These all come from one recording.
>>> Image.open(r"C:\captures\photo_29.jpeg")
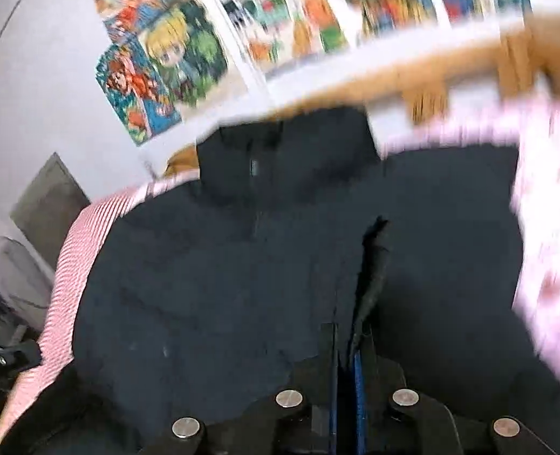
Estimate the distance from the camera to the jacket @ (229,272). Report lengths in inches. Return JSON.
{"value_in": 12.5}
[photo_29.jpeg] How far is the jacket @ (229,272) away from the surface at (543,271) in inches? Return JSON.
{"value_in": 10.6}
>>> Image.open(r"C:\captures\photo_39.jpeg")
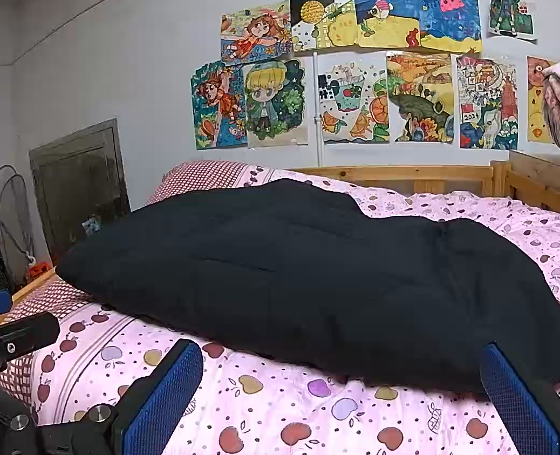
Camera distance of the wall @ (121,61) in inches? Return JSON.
{"value_in": 55.2}
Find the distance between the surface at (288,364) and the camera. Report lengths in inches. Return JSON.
{"value_in": 10.5}
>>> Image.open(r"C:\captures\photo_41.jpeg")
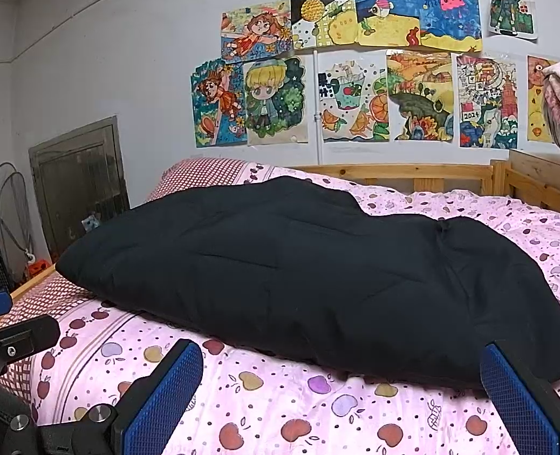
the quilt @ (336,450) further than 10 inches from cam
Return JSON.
{"value": false}
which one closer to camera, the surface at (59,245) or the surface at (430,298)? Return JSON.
{"value": "surface at (430,298)"}
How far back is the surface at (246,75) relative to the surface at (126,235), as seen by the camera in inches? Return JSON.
{"value_in": 37.2}
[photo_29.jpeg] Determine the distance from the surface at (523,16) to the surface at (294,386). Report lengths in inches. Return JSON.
{"value_in": 37.6}
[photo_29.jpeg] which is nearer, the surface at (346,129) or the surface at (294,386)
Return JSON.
{"value": "surface at (294,386)"}
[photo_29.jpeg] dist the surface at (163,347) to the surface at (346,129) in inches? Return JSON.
{"value_in": 10.9}
